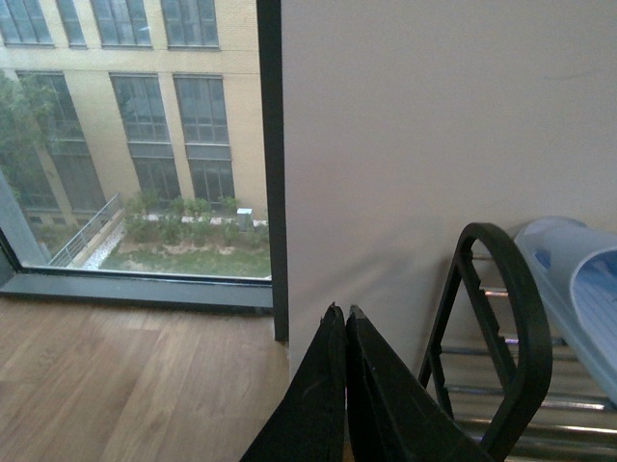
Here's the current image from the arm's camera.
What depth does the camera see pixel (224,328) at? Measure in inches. Estimated at 39.2 in.
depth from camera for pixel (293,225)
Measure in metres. 0.461 m.
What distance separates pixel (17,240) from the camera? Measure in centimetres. Pixel (17,240) sits about 107.5 cm away.
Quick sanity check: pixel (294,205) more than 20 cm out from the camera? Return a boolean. true
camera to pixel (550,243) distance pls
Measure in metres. Approximately 0.373 m.
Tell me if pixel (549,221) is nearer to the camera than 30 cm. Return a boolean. false
